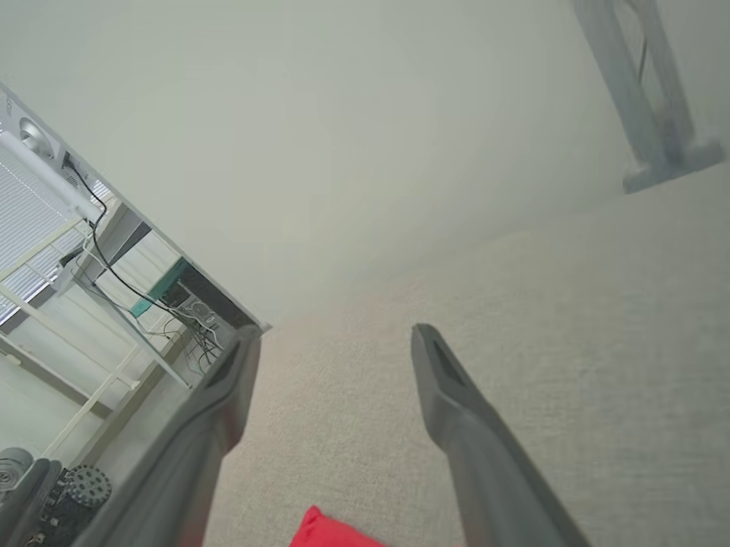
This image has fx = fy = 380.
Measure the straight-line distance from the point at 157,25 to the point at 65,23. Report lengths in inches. 8.0
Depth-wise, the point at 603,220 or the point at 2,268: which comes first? point at 603,220
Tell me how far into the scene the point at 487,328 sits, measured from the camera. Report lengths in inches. 11.8
